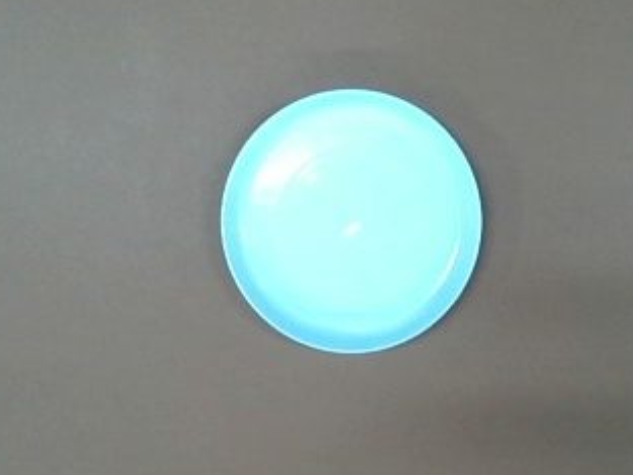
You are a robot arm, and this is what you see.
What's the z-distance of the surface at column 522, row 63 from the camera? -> around 0.570m
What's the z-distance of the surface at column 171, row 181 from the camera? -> around 0.596m
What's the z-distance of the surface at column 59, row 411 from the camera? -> around 0.609m
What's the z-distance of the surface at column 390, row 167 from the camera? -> around 0.575m
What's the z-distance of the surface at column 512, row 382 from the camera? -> around 0.577m
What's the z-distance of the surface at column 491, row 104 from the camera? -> around 0.573m
